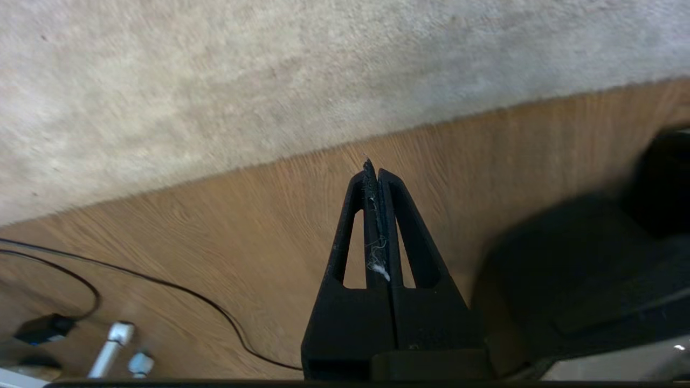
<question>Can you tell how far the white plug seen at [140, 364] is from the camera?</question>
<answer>903 mm</answer>
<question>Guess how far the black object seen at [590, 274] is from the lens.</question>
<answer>361 mm</answer>
